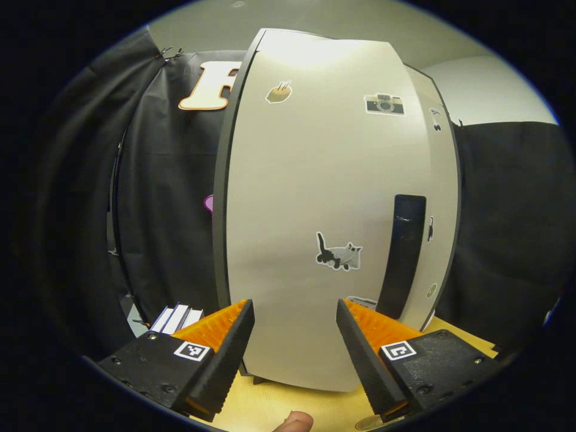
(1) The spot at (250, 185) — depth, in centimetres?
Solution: approx. 24.9 cm
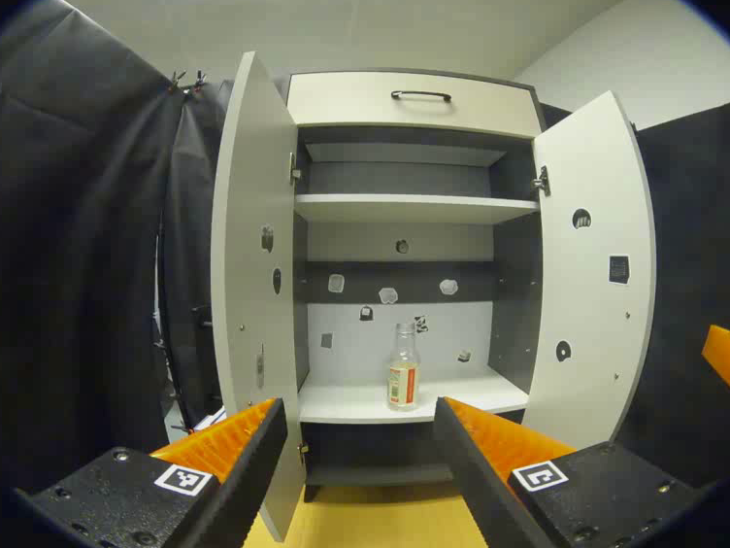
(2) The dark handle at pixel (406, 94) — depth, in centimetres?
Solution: approx. 49.1 cm
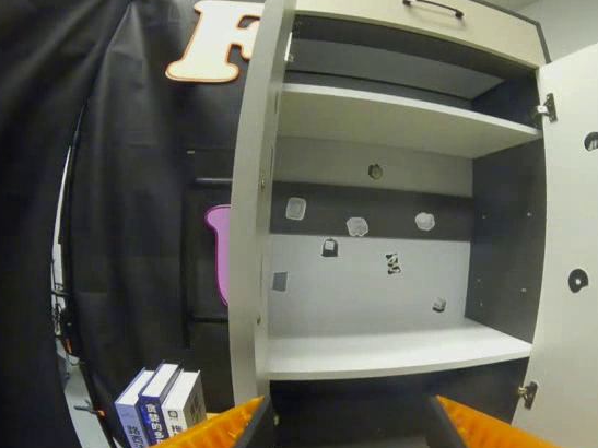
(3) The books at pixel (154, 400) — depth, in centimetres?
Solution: approx. 44.5 cm
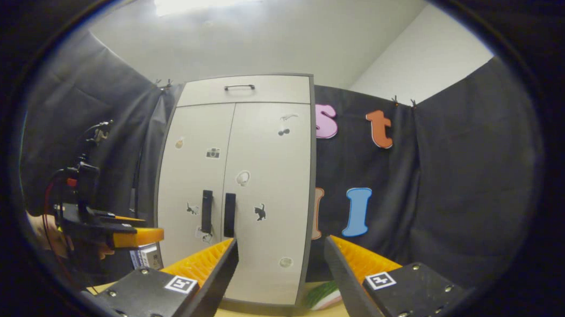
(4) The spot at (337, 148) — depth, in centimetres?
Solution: approx. 88.3 cm
